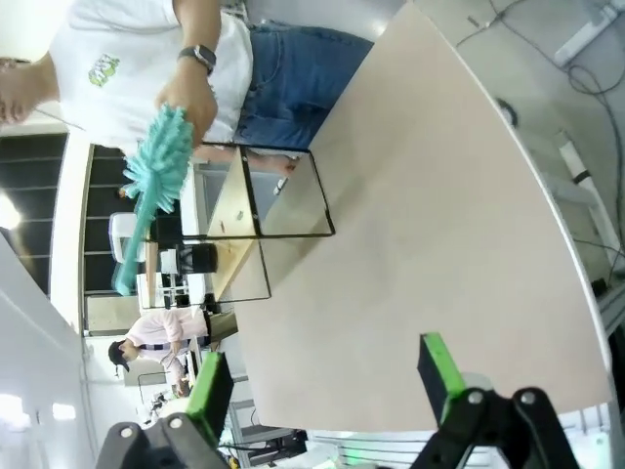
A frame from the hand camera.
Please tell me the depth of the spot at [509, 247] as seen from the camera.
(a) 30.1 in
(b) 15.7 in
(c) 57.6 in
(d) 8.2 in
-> b
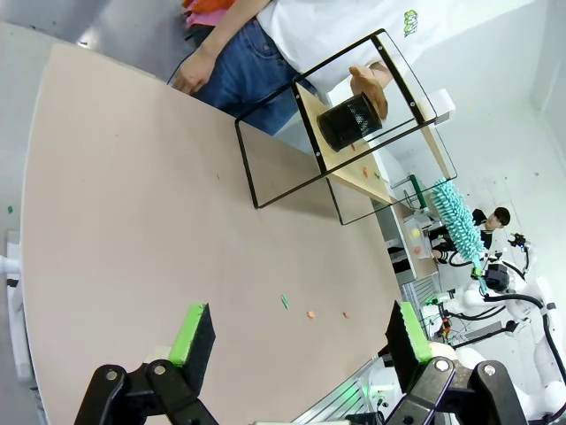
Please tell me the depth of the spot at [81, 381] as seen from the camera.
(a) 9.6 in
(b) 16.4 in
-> a
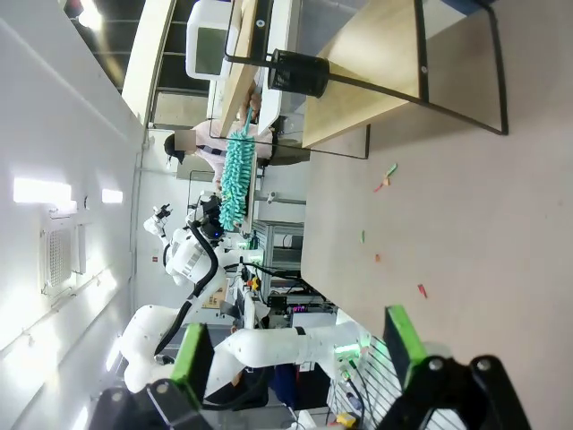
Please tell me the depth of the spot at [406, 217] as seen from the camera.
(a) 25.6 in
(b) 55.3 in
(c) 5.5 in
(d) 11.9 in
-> a
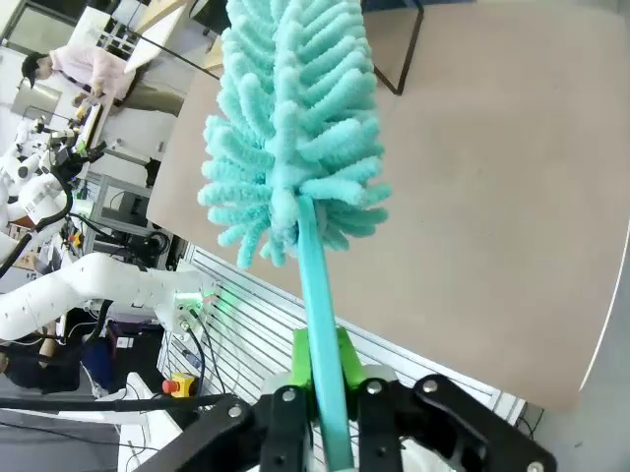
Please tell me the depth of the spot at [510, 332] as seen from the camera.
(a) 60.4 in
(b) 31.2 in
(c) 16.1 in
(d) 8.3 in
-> c
